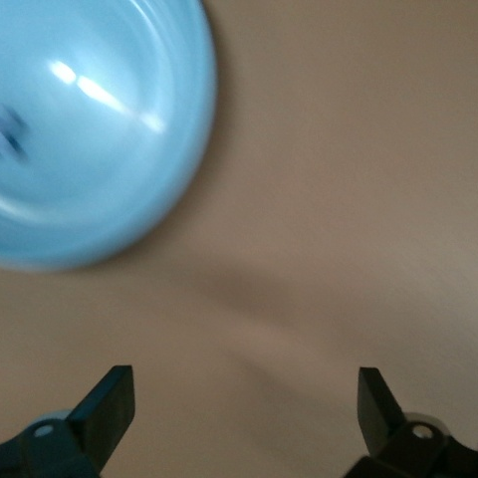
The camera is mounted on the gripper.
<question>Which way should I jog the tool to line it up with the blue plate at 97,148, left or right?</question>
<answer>From what I can see, left.</answer>
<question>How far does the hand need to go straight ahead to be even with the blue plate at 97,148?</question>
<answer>The blue plate at 97,148 is 6.3 cm ahead.</answer>
